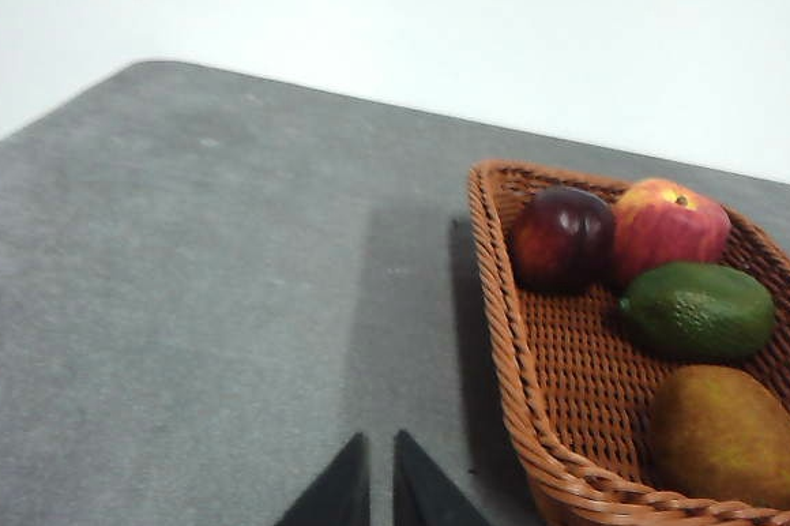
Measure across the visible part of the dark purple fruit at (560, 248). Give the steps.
True span ~ 6.5 cm
Edge pixels: (560, 186), (560, 292)
Apparent span = 292 - 186 = 106 px
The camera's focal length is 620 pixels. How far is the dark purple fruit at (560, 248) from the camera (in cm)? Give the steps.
Distance = focal length * true span / apparent span = 620 * 6.5 / 106 = 38.0 cm
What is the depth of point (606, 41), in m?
0.651
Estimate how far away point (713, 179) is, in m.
0.694
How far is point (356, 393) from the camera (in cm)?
29.7
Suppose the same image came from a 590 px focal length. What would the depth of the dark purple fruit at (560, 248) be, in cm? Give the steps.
Distance = focal length * true span / apparent span = 590 * 6.5 / 106 = 36.2 cm
